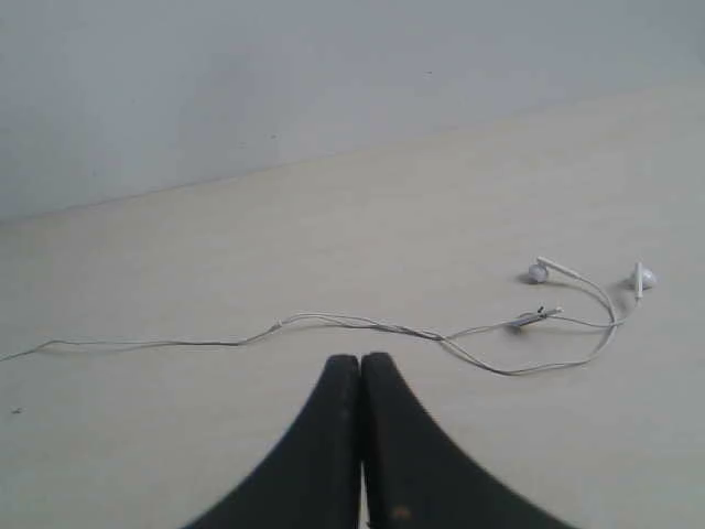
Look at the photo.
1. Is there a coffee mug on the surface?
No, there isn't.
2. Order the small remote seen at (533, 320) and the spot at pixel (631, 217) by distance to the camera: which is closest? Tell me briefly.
Closer: the small remote seen at (533, 320)
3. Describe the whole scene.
A pair of white wired earphones lies on a plain, pale surface, with the cable trailing off to the left. A bluish-grey, wall-like area is behind it, and dark gripper fingers reach in from the bottom of the view.
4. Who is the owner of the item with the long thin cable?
The photo can't show who owns it.
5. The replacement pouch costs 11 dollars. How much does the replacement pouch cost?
11 dollars.
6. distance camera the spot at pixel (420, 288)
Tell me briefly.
44.3 cm, roughly.
